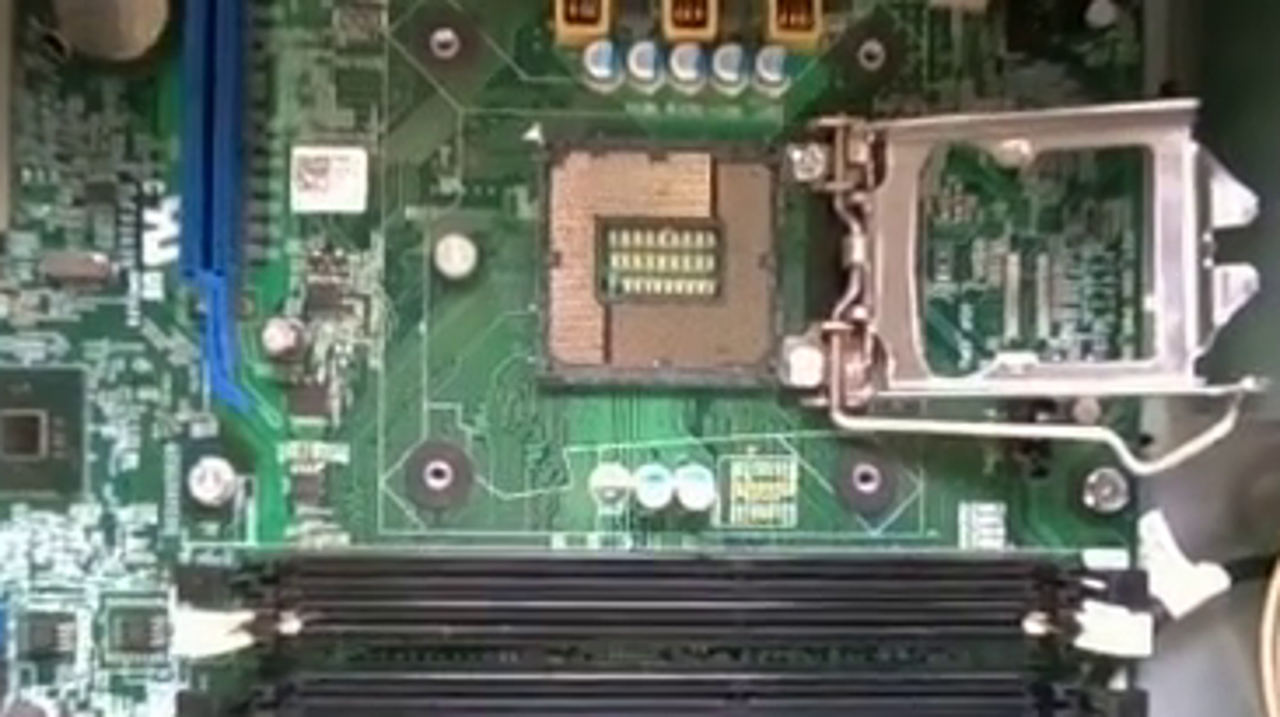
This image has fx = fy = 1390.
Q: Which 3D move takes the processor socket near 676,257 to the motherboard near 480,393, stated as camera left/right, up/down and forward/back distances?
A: 34 millimetres to the left, 24 millimetres down and 1 millimetre back
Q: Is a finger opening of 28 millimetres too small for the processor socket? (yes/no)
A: yes
